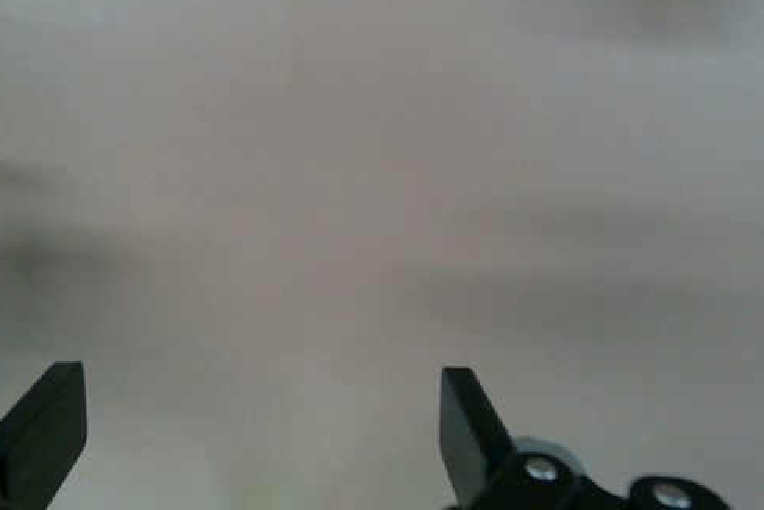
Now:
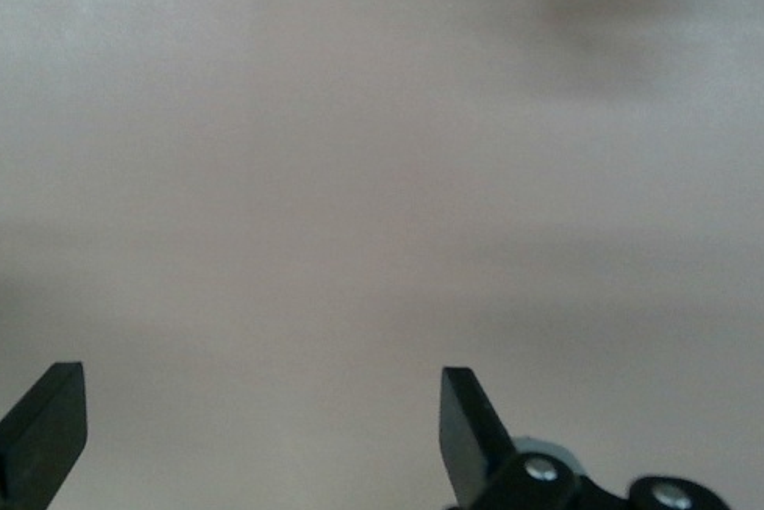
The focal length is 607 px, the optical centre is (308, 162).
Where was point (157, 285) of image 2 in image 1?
[188, 223]
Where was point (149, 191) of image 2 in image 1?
[182, 126]
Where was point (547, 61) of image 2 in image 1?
[613, 1]
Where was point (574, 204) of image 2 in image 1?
[630, 155]
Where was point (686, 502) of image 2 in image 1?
on the gripper
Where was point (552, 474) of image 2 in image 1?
on the gripper
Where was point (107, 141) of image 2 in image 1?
[140, 72]
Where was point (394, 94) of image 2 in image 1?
[445, 32]
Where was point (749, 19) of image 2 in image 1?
out of view
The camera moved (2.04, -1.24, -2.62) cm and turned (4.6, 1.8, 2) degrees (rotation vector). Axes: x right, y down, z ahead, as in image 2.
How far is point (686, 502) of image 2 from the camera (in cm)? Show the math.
In image 1: it moves with the camera, so can't triangulate
Depth ≈ 9.3 cm
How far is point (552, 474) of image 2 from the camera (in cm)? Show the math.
In image 1: it moves with the camera, so can't triangulate
Depth ≈ 10.3 cm
